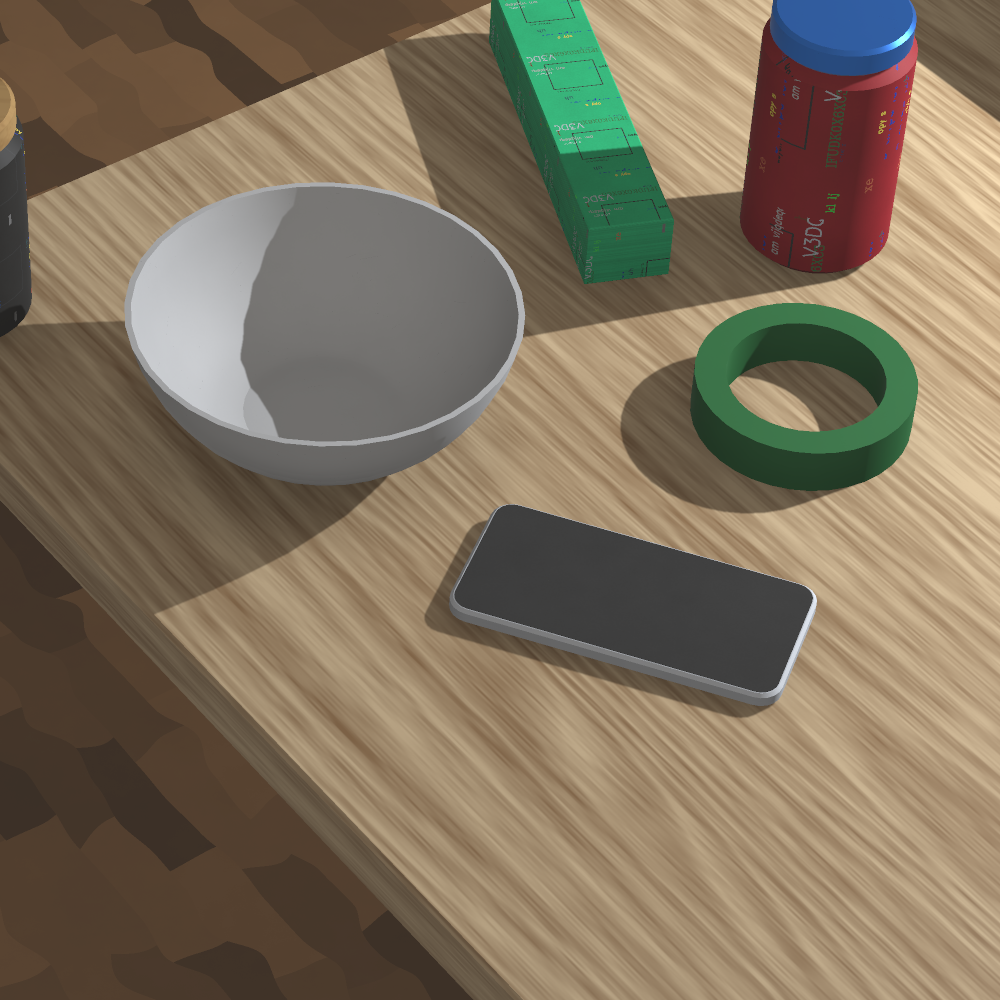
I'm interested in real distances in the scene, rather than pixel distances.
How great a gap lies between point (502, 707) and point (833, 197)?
338 millimetres

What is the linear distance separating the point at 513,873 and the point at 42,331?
39.9 cm

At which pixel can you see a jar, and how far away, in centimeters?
(828, 131), 172.4 centimeters

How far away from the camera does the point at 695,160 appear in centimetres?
185.3

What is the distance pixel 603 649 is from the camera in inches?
62.58

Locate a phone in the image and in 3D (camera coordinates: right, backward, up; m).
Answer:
(634, 604), at (0.060, -1.610, -0.047)

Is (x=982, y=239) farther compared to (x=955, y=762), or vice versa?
(x=982, y=239)

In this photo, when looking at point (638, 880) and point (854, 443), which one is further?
point (854, 443)

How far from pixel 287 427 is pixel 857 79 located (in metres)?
0.316

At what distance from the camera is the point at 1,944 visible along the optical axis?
7.629ft

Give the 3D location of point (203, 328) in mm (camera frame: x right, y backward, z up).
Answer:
(-140, -1707, 81)

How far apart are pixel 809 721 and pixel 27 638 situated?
1054mm

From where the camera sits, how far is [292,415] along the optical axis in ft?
5.557

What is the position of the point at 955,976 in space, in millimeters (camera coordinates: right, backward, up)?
(187, -1477, -195)

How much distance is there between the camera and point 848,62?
5.572 ft

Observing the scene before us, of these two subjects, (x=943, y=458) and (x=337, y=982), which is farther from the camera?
(x=337, y=982)

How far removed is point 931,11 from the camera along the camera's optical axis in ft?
6.416

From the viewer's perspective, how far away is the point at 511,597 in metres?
1.609

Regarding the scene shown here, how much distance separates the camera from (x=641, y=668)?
5.208 feet
